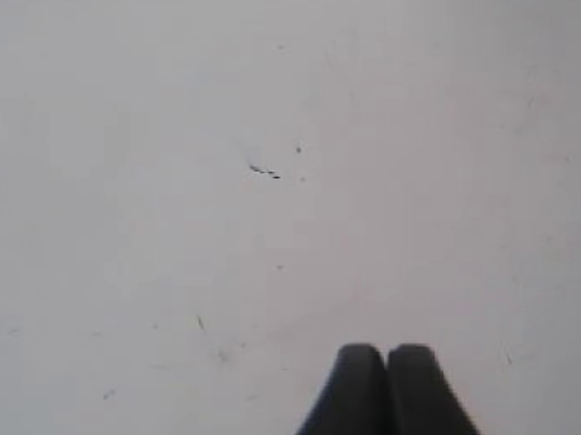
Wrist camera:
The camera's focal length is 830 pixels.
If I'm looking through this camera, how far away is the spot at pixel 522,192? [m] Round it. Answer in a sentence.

Looking through the camera, the spot at pixel 522,192 is about 0.30 m away.

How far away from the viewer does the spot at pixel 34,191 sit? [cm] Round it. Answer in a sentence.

The spot at pixel 34,191 appears at a camera distance of 33 cm.

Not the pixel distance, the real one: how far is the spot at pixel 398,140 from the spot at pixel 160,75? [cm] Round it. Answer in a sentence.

The real-world distance between the spot at pixel 398,140 and the spot at pixel 160,75 is approximately 11 cm.

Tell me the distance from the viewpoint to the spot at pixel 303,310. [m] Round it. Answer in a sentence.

The spot at pixel 303,310 has a depth from the camera of 0.28 m.

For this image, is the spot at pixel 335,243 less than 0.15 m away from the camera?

No

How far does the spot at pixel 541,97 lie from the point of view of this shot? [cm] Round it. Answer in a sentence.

The camera is separated from the spot at pixel 541,97 by 32 cm.

